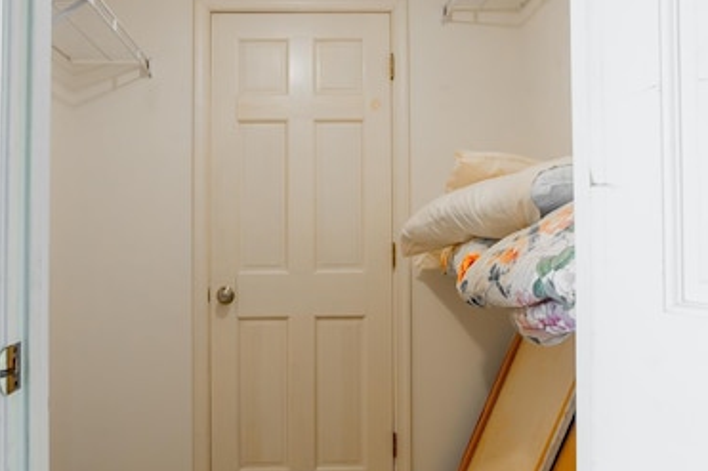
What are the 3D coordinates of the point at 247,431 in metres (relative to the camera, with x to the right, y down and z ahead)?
(-0.45, 0.83, 2.69)

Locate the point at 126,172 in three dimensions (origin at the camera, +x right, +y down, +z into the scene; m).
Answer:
(-0.94, -0.25, 2.72)

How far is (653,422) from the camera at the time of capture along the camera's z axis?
2.09 ft

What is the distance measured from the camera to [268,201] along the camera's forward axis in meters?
2.75

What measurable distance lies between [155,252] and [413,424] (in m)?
1.29

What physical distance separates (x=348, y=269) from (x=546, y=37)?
1166 millimetres

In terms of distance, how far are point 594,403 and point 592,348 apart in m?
0.06

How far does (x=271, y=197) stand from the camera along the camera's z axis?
9.01 feet

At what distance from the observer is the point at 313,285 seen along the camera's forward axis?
2733 millimetres

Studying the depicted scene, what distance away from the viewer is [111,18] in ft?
7.45

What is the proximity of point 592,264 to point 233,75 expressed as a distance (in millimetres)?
2279

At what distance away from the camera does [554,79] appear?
8.18 ft

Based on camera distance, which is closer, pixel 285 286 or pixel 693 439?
pixel 693 439

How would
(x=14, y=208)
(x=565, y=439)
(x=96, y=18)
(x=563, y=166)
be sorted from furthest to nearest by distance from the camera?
(x=96, y=18)
(x=565, y=439)
(x=563, y=166)
(x=14, y=208)

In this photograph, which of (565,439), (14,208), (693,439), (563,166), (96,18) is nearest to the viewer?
(693,439)

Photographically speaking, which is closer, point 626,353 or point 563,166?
point 626,353

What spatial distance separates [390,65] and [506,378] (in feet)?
4.45

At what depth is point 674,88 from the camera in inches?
24.9

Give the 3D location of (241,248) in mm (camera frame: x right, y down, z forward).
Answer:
(-472, 60, 2732)

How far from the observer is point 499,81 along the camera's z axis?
281 centimetres

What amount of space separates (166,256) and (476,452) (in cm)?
147

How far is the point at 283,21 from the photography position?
2809 millimetres
